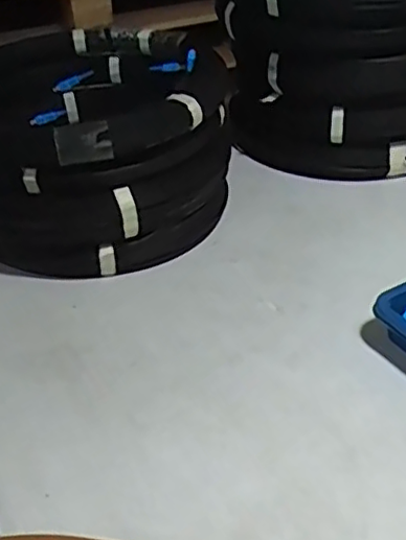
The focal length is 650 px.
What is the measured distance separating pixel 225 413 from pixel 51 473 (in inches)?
5.06

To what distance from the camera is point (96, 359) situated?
1.784 feet

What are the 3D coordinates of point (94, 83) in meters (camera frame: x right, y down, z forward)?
(-0.128, -0.222, 0.773)

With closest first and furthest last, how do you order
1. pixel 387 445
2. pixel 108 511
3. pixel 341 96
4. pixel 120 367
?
pixel 108 511 → pixel 387 445 → pixel 120 367 → pixel 341 96

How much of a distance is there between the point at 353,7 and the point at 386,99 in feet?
0.350

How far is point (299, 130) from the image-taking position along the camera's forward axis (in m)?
0.736

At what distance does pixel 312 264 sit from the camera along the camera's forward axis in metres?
0.640

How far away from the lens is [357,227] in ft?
2.226

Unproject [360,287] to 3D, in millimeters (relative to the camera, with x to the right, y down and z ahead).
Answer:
(147, 17, 607)

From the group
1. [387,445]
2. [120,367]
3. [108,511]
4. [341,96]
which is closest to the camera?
[108,511]

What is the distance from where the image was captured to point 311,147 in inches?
28.99

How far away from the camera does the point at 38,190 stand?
575 millimetres

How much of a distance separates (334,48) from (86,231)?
12.83 inches

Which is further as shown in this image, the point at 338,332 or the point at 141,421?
the point at 338,332

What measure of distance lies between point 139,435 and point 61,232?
0.710 ft

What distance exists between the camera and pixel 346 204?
2.333ft

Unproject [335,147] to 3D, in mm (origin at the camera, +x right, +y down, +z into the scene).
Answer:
(150, -139, 733)

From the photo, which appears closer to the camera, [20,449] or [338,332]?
[20,449]

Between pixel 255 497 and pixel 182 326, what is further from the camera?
pixel 182 326

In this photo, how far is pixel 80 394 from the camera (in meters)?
0.517

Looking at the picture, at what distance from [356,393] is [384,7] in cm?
38.9

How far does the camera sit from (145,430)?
1.562ft

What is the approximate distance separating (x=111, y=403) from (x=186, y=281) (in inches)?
6.43
